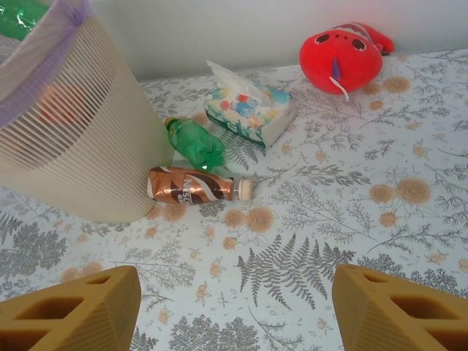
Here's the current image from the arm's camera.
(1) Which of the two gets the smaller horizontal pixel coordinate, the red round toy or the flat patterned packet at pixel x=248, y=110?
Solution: the flat patterned packet
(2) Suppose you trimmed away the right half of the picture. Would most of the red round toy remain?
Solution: no
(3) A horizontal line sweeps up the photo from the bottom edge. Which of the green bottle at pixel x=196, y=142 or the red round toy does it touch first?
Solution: the green bottle
